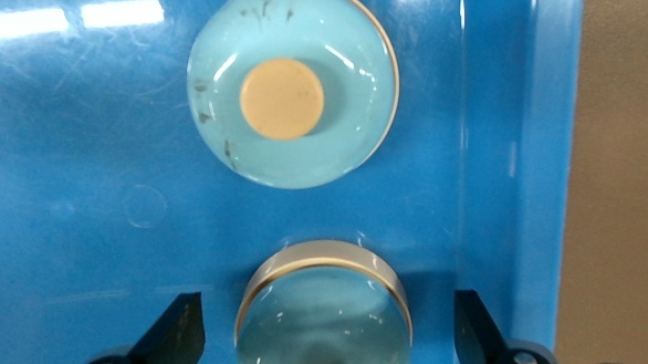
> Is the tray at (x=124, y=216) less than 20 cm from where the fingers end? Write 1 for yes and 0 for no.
1
